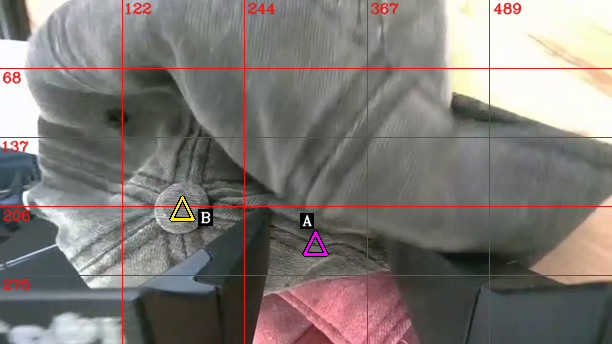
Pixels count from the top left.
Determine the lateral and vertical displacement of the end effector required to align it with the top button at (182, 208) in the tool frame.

Before approaching the top button at (182, 208), the arm must first move 51 mm left and 9 mm up.

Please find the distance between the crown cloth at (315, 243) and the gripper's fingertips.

The crown cloth at (315, 243) is located 14 mm from the end effector's fingertips.

